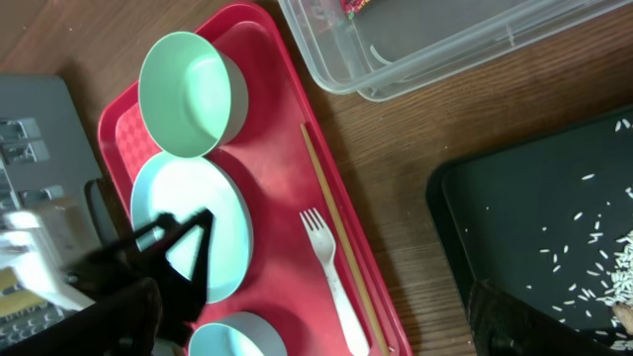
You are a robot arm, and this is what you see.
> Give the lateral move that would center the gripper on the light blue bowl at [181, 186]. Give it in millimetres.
160 millimetres to the left
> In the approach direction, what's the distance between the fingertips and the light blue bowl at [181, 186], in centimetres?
27.2 centimetres
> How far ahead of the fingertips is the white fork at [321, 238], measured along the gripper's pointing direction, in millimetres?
188 millimetres
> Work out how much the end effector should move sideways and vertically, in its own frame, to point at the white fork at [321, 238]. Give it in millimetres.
7 millimetres to the right, 113 millimetres down
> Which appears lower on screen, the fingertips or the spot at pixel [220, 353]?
the spot at pixel [220, 353]
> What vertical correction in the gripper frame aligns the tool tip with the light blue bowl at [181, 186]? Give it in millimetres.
98 millimetres down
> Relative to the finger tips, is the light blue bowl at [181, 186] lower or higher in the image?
higher
